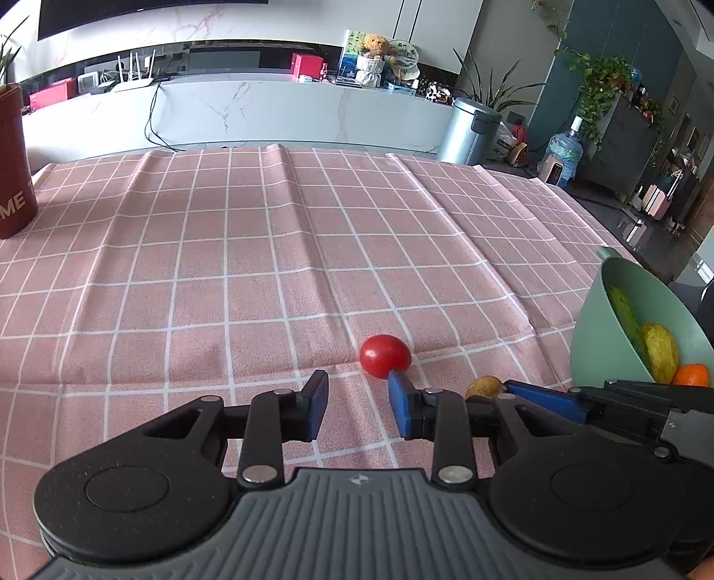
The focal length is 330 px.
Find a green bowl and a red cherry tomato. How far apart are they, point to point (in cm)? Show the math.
Green bowl: pixel (603, 355), depth ≈ 16.9 cm
Red cherry tomato: pixel (383, 353), depth ≈ 18.4 cm
Gap in the image plane ≈ 14.3 cm
Depth gap = 18.4 − 16.9 = 1.5 cm
Total distance = √(gap in the image plane² + depth gap²) = √(14.3² + 1.5²) = 14.4 cm
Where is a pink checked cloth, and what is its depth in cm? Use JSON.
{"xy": [162, 280], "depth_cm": 20.9}
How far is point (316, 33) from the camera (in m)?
1.265
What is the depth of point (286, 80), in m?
1.246
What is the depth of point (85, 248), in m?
0.211
